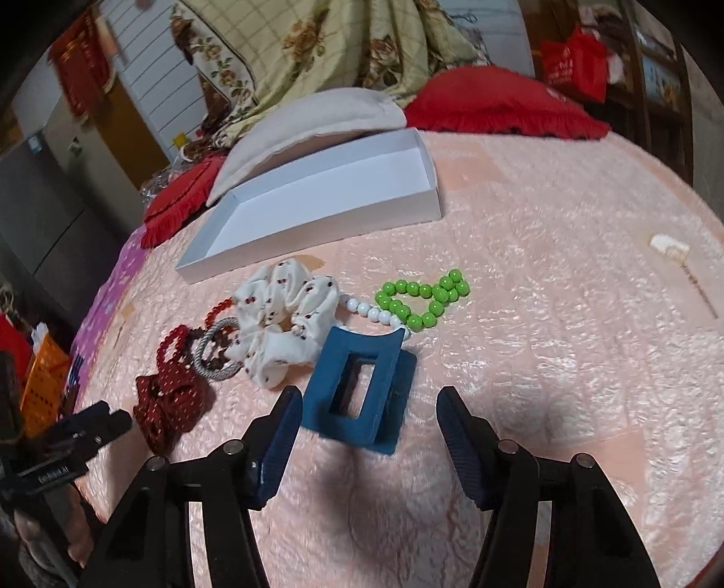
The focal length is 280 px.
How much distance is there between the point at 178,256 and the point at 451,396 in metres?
0.503

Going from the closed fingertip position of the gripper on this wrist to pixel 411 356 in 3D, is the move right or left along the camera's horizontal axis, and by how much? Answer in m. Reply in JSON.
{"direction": "right", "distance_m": 0.027}

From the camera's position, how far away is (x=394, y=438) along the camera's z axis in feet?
0.463

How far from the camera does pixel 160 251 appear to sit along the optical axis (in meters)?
0.486

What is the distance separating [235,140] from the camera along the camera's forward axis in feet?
2.428

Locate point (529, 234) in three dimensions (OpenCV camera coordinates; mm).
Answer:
(136, -71, 194)

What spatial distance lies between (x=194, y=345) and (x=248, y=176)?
372mm

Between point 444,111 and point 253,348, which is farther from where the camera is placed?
point 444,111

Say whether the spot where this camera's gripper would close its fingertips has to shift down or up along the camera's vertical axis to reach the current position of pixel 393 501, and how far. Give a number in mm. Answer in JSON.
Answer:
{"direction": "down", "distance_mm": 56}

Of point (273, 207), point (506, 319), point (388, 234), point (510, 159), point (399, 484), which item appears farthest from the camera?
point (273, 207)

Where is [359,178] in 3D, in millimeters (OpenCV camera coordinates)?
(-7, -187, 334)

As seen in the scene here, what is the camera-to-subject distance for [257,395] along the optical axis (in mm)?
187

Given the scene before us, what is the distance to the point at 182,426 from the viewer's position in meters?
0.181

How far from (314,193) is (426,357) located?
288 mm

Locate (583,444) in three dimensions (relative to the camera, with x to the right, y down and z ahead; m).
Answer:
(0.114, 0.064, 0.102)

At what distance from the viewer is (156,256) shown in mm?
477

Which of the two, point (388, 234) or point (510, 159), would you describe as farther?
point (510, 159)

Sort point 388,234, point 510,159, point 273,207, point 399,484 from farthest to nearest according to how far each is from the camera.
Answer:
point 273,207
point 510,159
point 388,234
point 399,484

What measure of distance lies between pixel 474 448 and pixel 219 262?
12.50 inches

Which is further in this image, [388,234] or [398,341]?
[388,234]

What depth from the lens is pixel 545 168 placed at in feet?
0.797

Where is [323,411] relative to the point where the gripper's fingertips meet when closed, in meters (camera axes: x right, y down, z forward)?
(-0.022, 0.011, 0.010)

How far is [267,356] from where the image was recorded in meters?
0.155

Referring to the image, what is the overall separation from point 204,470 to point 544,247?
24.4 centimetres

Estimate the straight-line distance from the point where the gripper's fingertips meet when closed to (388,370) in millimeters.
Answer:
19

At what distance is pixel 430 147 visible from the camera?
34.2cm

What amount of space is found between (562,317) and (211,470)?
0.640 feet
